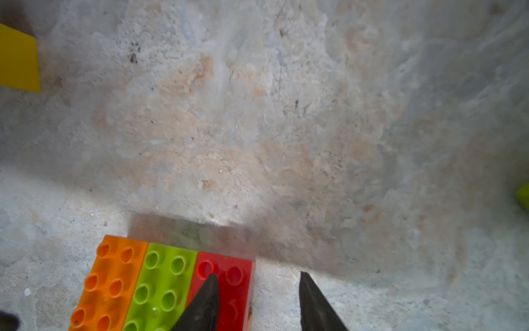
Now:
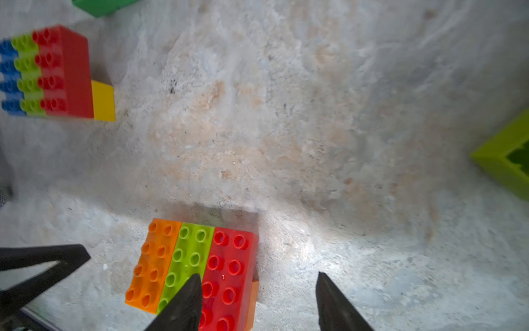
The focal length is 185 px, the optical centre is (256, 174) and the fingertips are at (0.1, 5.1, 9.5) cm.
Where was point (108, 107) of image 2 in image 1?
[29, 70]
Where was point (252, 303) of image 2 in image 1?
out of view
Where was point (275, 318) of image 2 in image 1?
out of view
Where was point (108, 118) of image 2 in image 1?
[29, 86]
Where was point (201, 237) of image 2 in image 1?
[178, 266]
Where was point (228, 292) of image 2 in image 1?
out of view
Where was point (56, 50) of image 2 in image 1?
out of view
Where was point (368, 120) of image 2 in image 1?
[402, 135]
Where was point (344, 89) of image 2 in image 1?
[377, 91]
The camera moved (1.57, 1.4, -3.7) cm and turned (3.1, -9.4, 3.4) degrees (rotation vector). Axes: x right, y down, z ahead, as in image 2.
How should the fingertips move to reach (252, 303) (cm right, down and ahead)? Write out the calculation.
In image 1: out of view, so can't triangulate
Estimated depth ≈ 14.9 cm
Right of the camera ≈ -0.3 cm
Down from the camera ≈ 9.6 cm
From the fingertips = (right, down, depth) - fingertips = (-0.3, 9.6, 14.9) - (0.1, 5.1, 9.5) = (-0.4, 4.5, 5.4) cm
Between the fingers? no
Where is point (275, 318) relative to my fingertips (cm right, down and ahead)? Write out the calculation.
In image 1: out of view, so can't triangulate
Estimated depth ≈ 15.9 cm
Right of the camera ≈ 1.7 cm
Down from the camera ≈ 11.4 cm
From the fingertips = (right, down, depth) - fingertips = (1.7, 11.4, 15.9) - (0.1, 5.1, 9.5) = (1.6, 6.3, 6.4) cm
Between the fingers? no
